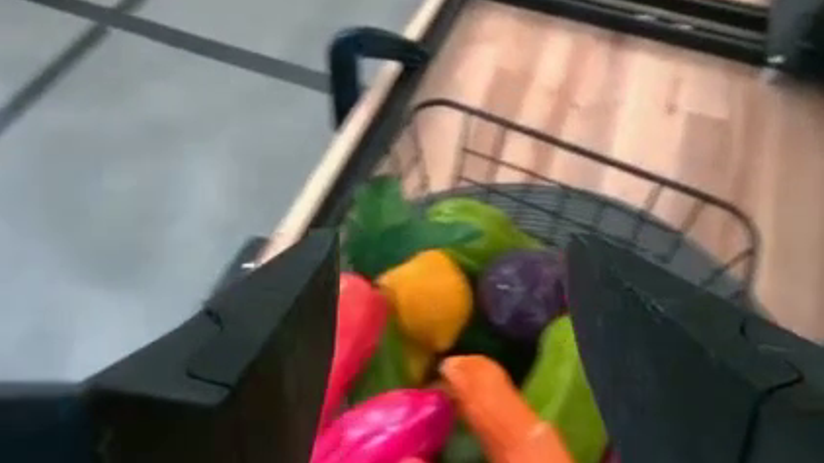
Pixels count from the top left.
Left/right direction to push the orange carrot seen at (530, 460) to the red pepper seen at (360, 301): left.
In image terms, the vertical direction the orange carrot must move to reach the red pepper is up.
